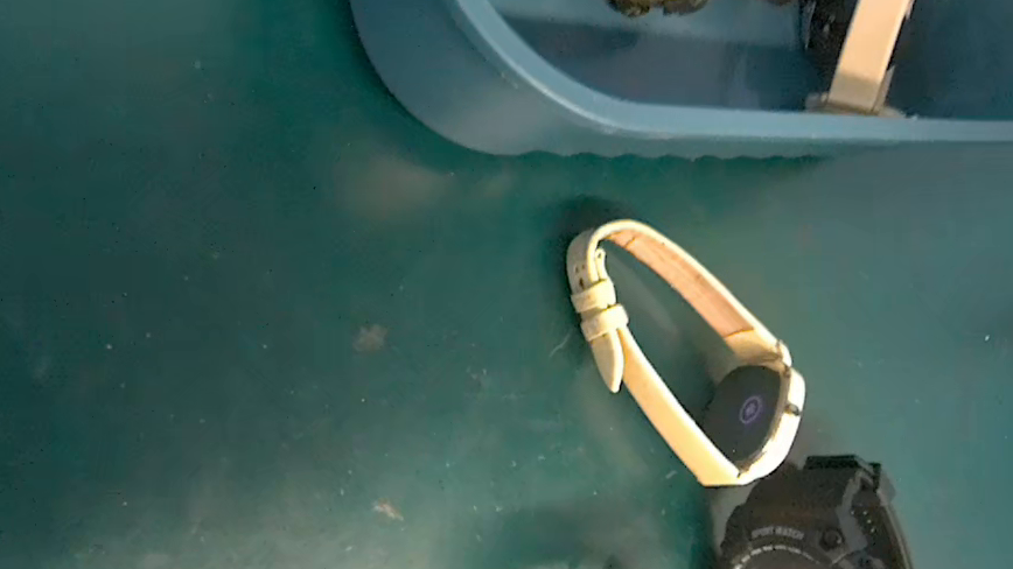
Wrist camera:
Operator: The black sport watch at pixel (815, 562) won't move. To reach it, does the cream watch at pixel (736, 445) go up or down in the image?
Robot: down
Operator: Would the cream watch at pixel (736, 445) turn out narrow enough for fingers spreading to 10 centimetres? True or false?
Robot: True
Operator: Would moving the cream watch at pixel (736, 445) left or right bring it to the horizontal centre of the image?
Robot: left
